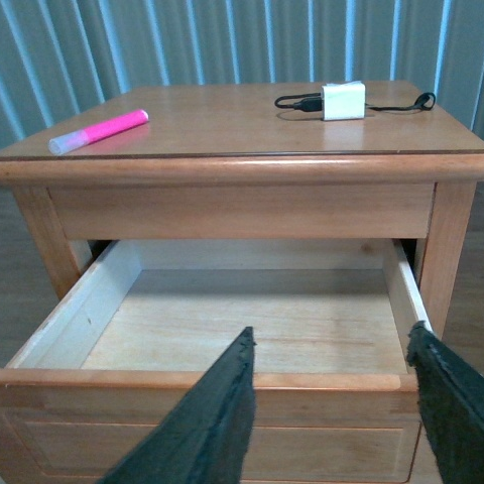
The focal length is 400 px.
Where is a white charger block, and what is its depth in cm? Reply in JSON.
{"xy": [344, 100], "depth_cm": 44.2}
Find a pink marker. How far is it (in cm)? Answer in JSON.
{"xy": [70, 141], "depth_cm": 38.1}
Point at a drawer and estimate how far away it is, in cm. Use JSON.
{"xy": [155, 310], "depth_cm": 48.8}
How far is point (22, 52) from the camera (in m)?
1.503
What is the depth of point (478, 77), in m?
1.538
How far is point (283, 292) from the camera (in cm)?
50.8
